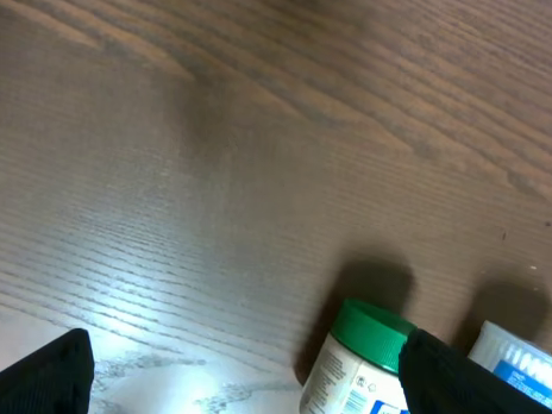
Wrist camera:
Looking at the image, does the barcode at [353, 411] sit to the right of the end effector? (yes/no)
Yes.

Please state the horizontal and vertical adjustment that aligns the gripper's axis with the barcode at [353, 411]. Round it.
Right by 6 cm, then down by 13 cm.

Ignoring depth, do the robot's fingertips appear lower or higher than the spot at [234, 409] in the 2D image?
Higher.

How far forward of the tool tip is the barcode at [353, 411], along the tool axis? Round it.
8 cm.

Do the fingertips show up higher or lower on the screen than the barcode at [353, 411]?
Higher.

